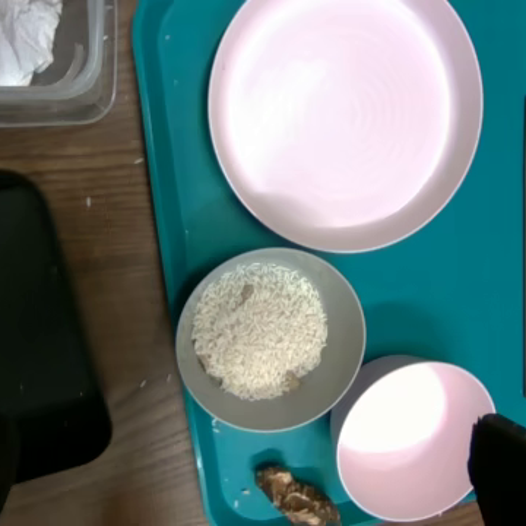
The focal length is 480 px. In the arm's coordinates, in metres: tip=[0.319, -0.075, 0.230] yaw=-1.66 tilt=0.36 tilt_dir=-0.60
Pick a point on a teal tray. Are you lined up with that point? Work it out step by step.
Teal tray: at (437, 284)
Spot straight below the gripper: (183, 264)
Gap right in the picture ≈ 0.192 m
Gap up in the picture ≈ -0.019 m
Picture right, in the arm's axes = (cos(yaw), sin(yaw)) = (cos(-1.66), sin(-1.66)) = (-0.089, -0.996)
Picture up, in the arm's axes = (-sin(yaw), cos(yaw)) = (0.996, -0.089)
Move = gap right · picture right + gap up · picture up = 0.192 · (-0.089, -0.996) + (-0.019) · (0.996, -0.089) = (-0.036, -0.190) m
Goal = tip + move = (0.319, -0.075) + (-0.036, -0.190) = (0.283, -0.265) m
Length of the move = √((-0.036)² + (-0.190)²) = 0.193 m
Lined up (within 0.02 m)? 0.193 ≥ 0.02, so no
